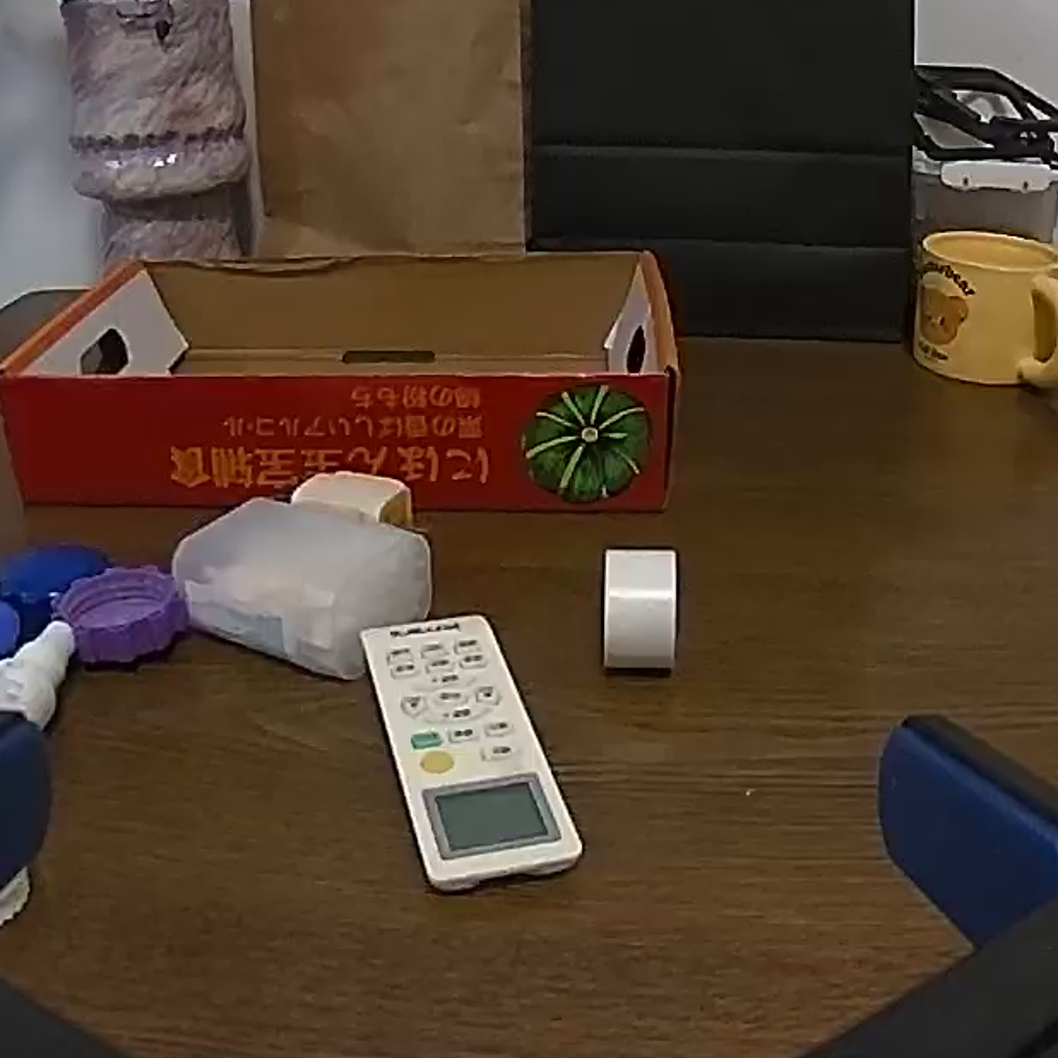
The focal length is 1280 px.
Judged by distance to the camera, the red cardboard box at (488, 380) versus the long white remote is farther.
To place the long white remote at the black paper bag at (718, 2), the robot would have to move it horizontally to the right in the image.
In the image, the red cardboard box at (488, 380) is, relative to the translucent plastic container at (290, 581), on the right.
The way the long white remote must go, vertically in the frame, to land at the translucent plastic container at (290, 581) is up.
